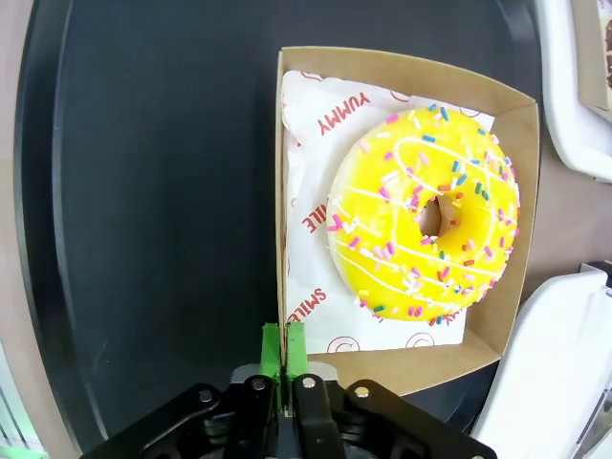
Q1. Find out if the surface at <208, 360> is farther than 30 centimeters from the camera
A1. No

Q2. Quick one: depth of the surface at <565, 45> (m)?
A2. Estimated at 0.175 meters.

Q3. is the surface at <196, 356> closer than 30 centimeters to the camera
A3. Yes

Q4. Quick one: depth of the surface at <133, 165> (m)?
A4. It's 0.130 meters away.

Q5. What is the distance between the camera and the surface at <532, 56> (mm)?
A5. Close to 169 millimeters.

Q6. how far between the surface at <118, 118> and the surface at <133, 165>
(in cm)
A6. 2.2 centimeters or so.

